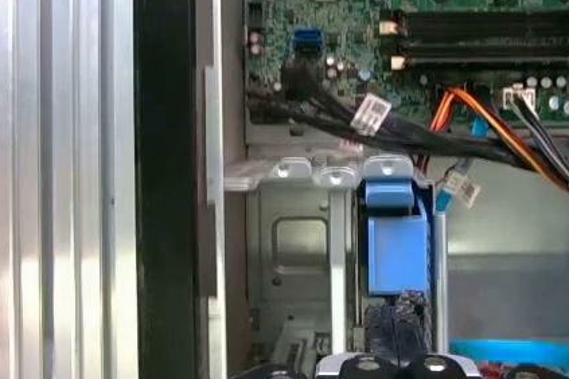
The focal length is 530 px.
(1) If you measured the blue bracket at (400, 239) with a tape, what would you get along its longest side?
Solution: Approximately 4 cm.
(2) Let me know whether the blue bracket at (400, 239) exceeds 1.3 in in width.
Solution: no
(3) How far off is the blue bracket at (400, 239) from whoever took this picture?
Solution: Around 19 cm.
